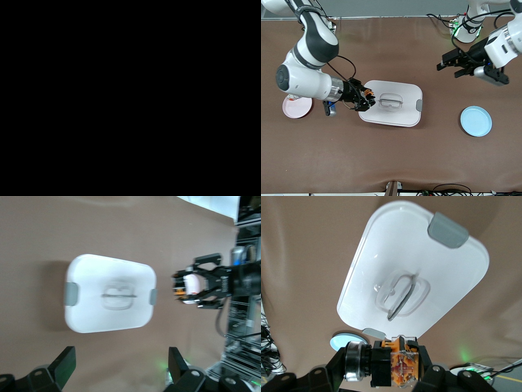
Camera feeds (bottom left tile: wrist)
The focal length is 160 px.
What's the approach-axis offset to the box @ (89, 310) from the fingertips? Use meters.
0.316 m forward.

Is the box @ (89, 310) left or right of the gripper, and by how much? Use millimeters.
Roughly 117 mm left for the box @ (89, 310).

